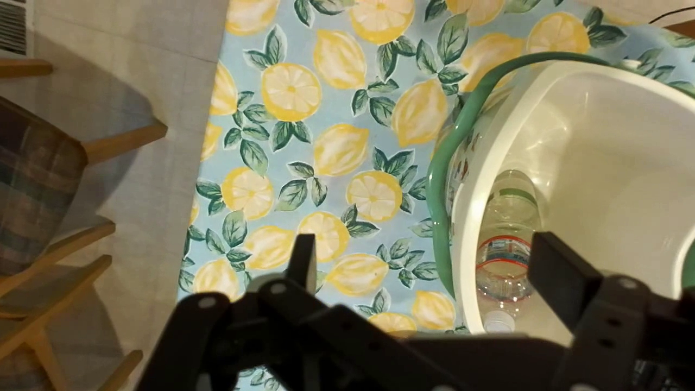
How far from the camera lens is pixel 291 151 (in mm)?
556

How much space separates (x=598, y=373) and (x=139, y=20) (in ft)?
4.901

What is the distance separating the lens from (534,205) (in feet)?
1.681

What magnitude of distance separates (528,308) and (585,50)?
333 mm

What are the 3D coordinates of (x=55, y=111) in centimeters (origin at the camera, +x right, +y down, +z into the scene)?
(-99.6, -29.3, 134.5)

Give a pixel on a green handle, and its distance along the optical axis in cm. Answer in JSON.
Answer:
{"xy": [440, 190], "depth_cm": 48.7}

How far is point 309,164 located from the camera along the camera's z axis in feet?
1.844

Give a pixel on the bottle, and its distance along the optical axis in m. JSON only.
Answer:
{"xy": [505, 244], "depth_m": 0.434}

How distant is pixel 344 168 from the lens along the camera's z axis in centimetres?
56.3

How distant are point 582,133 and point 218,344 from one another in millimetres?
512

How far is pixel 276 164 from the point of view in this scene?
0.563 meters

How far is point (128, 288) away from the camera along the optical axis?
1.563 metres

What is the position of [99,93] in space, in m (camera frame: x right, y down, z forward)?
(-0.832, -0.350, 1.324)

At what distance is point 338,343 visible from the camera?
3.36 inches

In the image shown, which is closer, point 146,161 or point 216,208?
point 216,208

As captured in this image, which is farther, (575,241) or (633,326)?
(575,241)

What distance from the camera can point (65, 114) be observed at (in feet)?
4.426

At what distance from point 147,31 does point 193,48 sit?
14.9 cm
